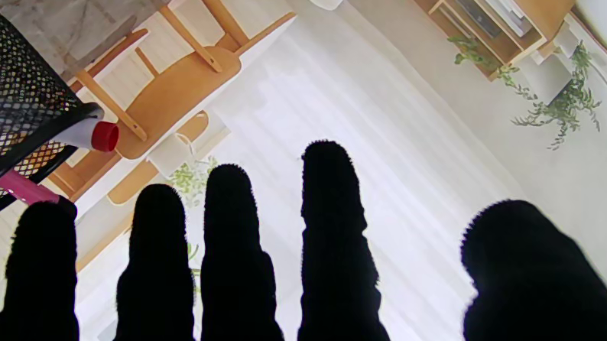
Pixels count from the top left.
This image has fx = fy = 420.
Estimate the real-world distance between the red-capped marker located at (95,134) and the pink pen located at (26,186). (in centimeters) about 6.5 cm
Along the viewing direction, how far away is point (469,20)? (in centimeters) about 55.3 cm
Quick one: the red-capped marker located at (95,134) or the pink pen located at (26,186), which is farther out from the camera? the pink pen
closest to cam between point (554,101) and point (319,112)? point (319,112)
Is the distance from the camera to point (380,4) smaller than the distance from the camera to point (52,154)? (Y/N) N
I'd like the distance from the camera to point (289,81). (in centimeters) about 49.2 cm
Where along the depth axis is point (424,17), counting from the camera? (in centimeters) about 53.9 cm
